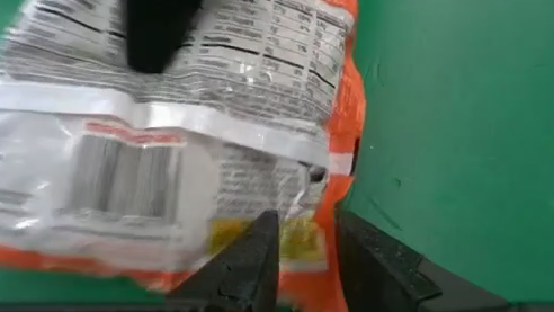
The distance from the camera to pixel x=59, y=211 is 10.9 cm.
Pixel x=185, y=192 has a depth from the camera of 11.2 cm.
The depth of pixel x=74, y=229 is 10.9 cm.
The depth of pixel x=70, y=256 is 11.0 cm.
